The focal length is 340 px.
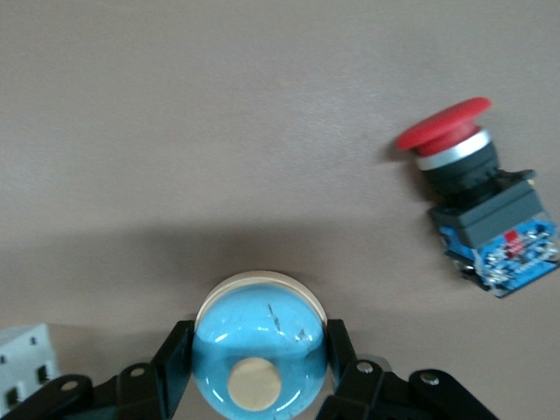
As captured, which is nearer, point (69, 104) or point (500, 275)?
point (500, 275)

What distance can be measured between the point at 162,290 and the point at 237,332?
5.6 centimetres

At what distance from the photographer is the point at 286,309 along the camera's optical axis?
0.440 feet

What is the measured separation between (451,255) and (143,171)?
0.150 meters

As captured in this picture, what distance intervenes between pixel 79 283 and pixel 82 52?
0.365 feet

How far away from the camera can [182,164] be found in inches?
6.36

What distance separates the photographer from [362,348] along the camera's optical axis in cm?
16.8

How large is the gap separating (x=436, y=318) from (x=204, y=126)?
0.147 m

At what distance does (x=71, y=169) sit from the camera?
0.162 metres

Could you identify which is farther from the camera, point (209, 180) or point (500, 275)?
point (209, 180)

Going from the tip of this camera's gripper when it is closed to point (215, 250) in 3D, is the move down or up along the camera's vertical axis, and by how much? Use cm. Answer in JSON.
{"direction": "up", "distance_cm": 4.1}

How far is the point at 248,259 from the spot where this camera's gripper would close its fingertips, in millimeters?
37

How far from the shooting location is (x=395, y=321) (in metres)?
0.167

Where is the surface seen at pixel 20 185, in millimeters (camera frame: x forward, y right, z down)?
(163, -127, -13)

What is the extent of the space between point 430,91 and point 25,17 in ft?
0.629

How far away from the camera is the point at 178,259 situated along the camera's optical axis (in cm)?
16.5

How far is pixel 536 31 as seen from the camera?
15.5 centimetres

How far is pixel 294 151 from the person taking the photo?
0.161 meters

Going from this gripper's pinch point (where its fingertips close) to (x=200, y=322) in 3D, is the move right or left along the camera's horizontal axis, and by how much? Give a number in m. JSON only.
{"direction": "left", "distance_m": 0.023}

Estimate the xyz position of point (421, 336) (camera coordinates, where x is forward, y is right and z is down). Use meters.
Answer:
(0.167, 0.069, 0.062)

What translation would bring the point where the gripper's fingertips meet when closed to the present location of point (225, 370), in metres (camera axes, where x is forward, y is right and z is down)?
(-0.034, -0.011, 0.001)

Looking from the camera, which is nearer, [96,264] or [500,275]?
[500,275]

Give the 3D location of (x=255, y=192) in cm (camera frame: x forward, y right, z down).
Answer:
(16.2, -1.2, -0.9)

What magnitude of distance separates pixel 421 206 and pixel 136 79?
14.8 cm

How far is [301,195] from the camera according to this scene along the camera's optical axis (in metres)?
0.162
